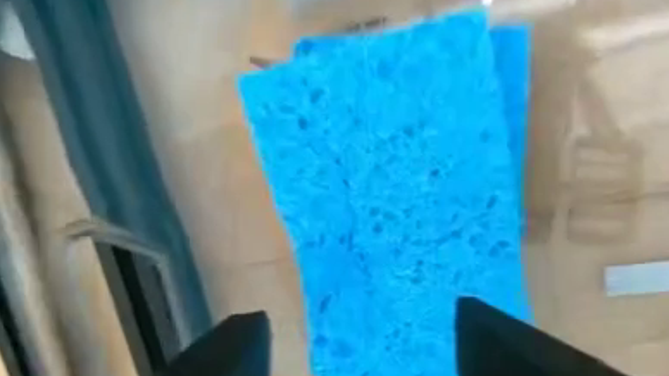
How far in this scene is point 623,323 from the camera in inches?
6.74

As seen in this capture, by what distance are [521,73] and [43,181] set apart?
16.6 centimetres

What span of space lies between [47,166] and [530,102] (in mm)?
165

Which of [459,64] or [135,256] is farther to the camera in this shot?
[135,256]

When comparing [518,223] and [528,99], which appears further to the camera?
[528,99]

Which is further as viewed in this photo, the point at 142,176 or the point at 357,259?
the point at 142,176

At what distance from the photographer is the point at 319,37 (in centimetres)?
17.3

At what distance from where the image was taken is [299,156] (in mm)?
143

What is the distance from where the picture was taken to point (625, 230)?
6.55 inches

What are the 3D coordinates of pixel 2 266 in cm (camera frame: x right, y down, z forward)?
(-11.8, 2.8, 18.9)

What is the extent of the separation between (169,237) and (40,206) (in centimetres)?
5.4

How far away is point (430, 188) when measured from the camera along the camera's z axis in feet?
0.460

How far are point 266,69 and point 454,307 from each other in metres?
0.078

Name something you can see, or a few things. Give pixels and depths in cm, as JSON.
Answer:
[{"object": "blue sponge", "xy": [395, 207], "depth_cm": 14.3}]

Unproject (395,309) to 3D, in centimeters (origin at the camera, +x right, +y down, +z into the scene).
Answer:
(1.6, 3.3, 14.9)

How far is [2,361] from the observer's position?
198 mm

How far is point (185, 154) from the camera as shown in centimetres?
18.9

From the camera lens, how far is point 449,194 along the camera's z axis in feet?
0.459
